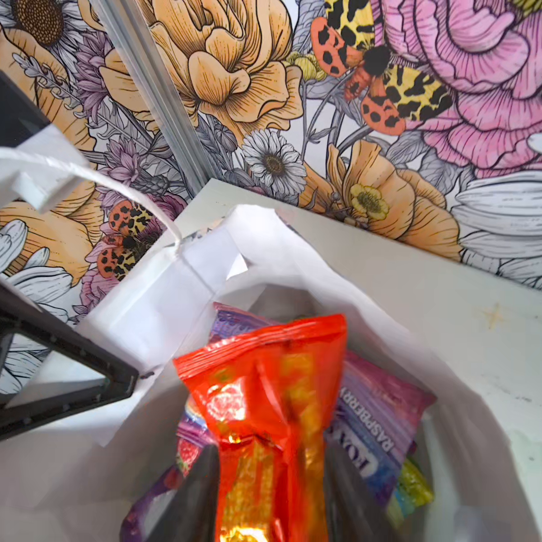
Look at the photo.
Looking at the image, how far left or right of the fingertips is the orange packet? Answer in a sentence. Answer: The lateral shift required before the jaws line up with the orange packet is 0.2 inches to the left.
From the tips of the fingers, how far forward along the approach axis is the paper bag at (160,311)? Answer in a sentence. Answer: Depth-wise, along the approach, the paper bag lies in front of the fingers by 3.5 inches.
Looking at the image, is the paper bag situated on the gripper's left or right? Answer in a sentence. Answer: To grasp the paper bag, the jaws have to slide left.
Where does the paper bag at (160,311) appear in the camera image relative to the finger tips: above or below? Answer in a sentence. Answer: The paper bag at (160,311) appears above the finger tips in the camera image.
